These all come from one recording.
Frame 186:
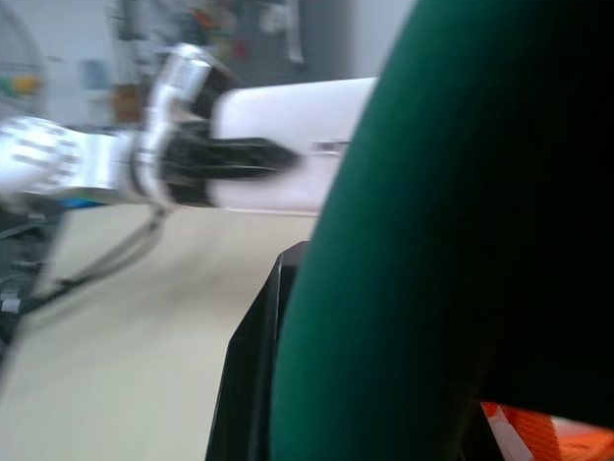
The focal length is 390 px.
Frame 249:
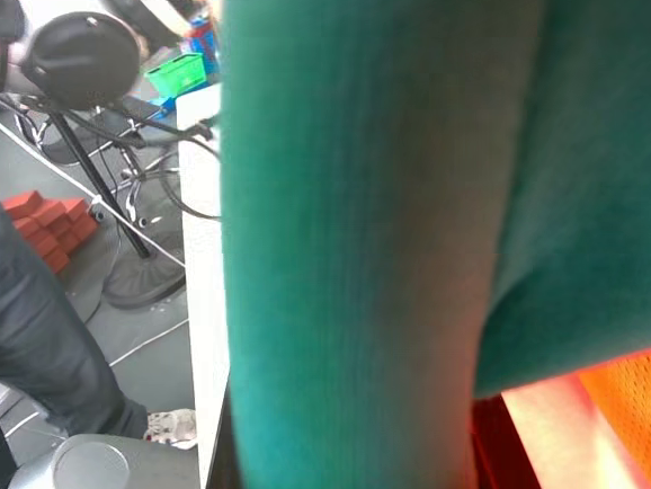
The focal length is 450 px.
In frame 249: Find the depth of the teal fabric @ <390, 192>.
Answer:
49mm
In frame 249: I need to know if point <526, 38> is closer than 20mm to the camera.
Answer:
no
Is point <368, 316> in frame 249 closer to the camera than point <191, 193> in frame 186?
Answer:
yes
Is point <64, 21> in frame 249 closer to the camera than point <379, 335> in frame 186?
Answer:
no
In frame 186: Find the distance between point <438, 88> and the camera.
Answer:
55mm
